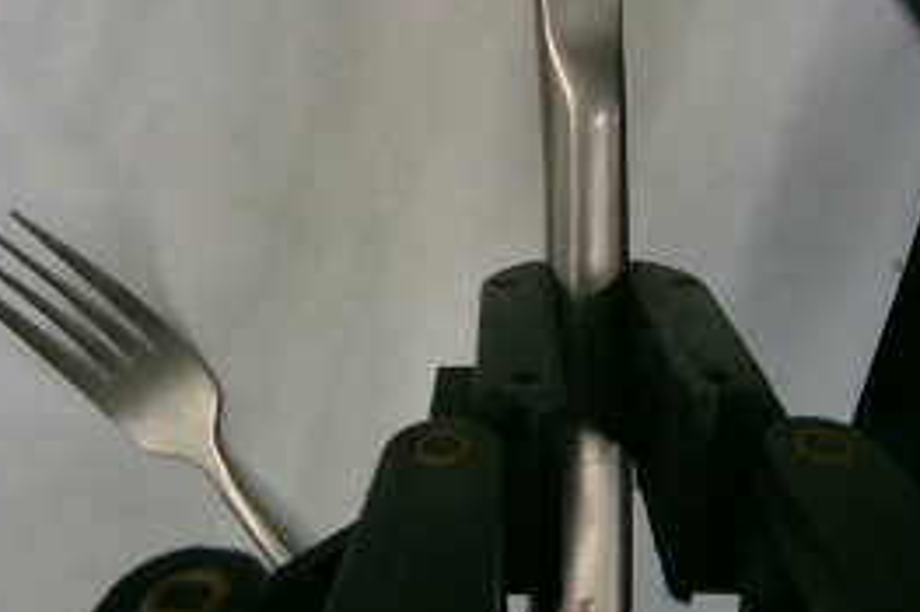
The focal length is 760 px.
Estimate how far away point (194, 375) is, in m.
0.17
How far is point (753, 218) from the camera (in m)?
0.20
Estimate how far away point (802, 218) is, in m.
0.20
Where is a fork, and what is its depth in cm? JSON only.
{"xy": [141, 372], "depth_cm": 17.3}
